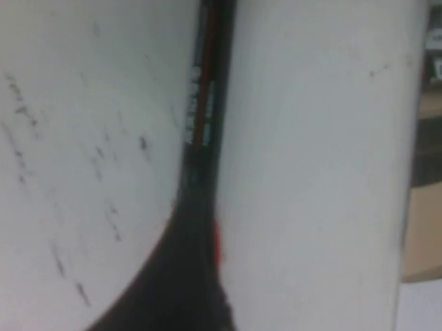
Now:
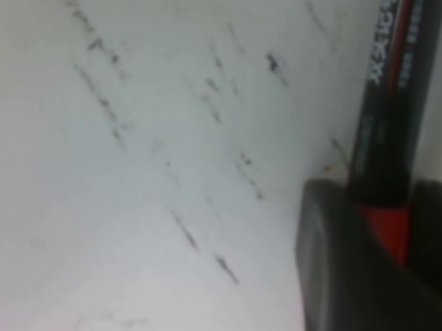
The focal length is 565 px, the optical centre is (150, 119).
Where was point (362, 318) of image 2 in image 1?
on the gripper
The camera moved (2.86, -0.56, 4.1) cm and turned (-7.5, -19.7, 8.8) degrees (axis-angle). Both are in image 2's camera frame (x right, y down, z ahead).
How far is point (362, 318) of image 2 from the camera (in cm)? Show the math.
Match in image 1: it moves with the camera, so can't triangulate
Depth by eye ~ 6.6 cm
